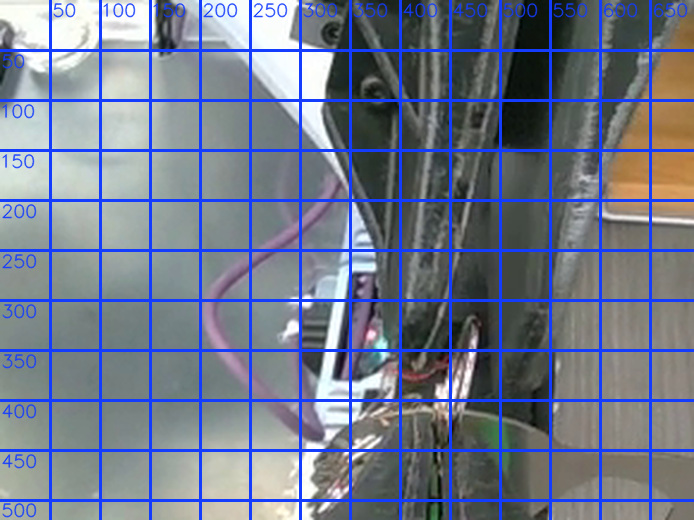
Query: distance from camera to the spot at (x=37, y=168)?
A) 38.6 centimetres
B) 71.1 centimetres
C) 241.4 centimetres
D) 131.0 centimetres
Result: B
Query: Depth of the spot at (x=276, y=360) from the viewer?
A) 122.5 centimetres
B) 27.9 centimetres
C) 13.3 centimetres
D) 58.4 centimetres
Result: D
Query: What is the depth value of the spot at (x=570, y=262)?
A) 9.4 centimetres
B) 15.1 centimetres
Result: B
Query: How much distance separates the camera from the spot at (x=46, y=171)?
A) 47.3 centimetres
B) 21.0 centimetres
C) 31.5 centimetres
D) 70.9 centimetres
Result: D
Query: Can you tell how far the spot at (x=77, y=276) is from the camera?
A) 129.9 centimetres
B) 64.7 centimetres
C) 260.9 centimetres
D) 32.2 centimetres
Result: B
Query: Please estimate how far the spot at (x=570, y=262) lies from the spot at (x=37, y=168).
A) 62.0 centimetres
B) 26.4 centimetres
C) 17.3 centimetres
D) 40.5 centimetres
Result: A
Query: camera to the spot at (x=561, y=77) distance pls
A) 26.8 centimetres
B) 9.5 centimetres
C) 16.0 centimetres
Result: C
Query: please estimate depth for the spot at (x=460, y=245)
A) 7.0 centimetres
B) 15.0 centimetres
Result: B
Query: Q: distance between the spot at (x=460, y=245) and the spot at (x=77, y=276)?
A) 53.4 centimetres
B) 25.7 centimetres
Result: A
